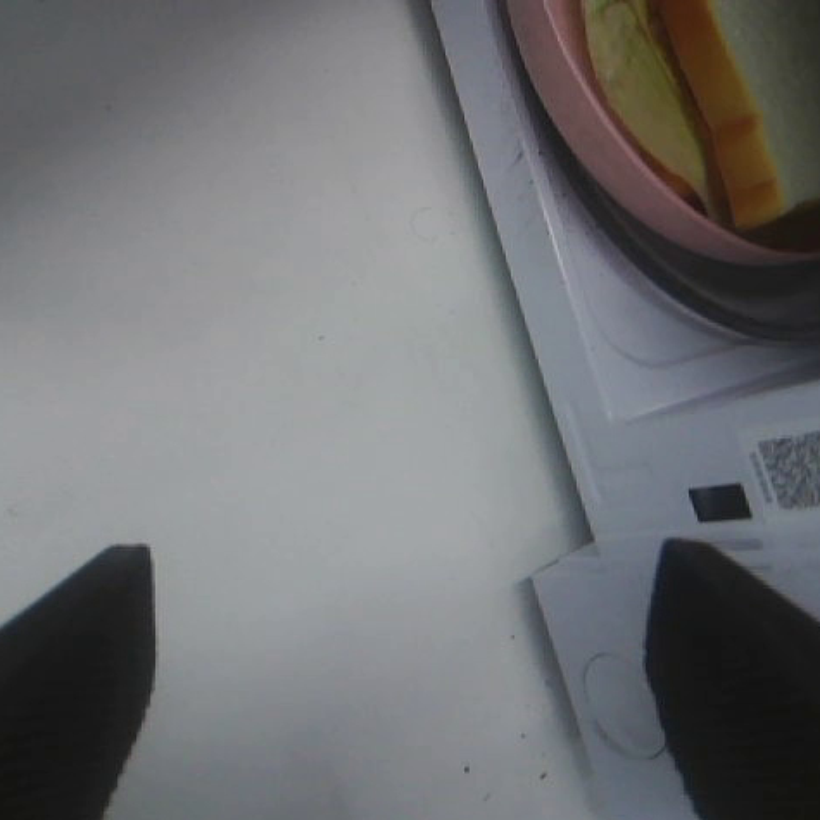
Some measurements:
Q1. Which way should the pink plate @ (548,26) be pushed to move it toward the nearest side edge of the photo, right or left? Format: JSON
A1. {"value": "right"}

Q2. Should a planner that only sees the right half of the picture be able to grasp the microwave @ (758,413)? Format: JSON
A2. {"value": "yes"}

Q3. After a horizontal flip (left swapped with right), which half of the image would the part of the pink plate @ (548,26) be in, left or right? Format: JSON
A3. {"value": "left"}

